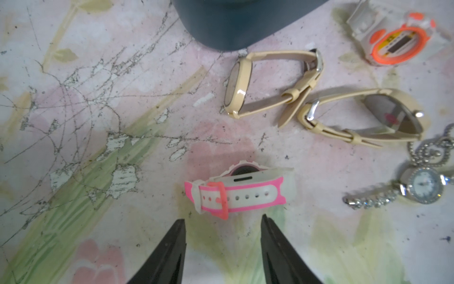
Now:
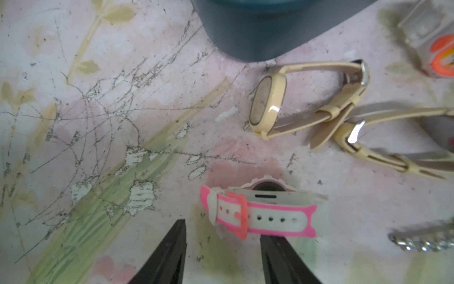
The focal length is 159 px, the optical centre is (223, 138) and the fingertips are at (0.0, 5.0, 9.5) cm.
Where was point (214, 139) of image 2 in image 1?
[193, 123]
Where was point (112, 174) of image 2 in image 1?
[94, 160]
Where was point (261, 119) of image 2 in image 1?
[231, 99]
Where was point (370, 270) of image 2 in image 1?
[329, 228]
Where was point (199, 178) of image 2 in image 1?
[180, 159]
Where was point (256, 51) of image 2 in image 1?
[229, 40]
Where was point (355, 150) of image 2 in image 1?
[313, 126]
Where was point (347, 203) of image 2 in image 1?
[309, 174]
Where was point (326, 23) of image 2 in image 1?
[288, 17]
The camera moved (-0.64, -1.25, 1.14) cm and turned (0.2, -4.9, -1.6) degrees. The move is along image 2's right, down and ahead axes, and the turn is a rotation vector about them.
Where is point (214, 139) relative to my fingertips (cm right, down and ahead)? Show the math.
Match in image 1: (193, 123)
Lens distortion: small
Without the rotation = (193, 123) rotated by (-0.2, 4.9, 1.6) degrees = (207, 123)
Disparity in y = 123 - 139 = -16 px
Pixels from centre = 123 - 138 = -15 px
Depth = (focal length × move down - pixels from centre × move ahead) / disparity = (159 × (-1.25) - (-15) × 1.14) / (-16) = (-198.75 - (-17.1)) / (-16) = -181.65 / (-16) = 11.4 cm
Right of the camera = (x - centre x) × depth / focal length = (214 - 223) × 11.4 / 159 = -0.6 cm
Down from the camera = (y - centre y) × depth / focal length = (139 - 138) × 11.4 / 159 = 0.1 cm
From the fingertips = (right, down, depth) - fingertips = (-0.6, 0.1, 11.4) - (0.0, 5.0, 9.5) = (-0.6, -4.9, 1.9) cm
Between the fingers? no
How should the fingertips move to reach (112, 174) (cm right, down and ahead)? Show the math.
Match in image 1: (94, 160)
Lens distortion: small
Without the rotation = (94, 160) rotated by (-0.2, 4.9, 1.6) degrees = (115, 156)
Disparity in y = 156 - 174 = -18 px
Pixels from centre = 156 - 138 = 18 px
Depth = (focal length × move down - pixels from centre × move ahead) / disparity = (159 × (-1.25) - 18 × 1.14) / (-18) = (-198.75 - 20.52) / (-18) = -219.27 / (-18) = 12.2 cm
Right of the camera ≈ -8.5 cm
Down from the camera ≈ 2.6 cm
From the fingertips = (right, down, depth) - fingertips = (-8.5, 2.6, 12.2) - (0.0, 5.0, 9.5) = (-8.5, -2.4, 2.7) cm
Between the fingers? no
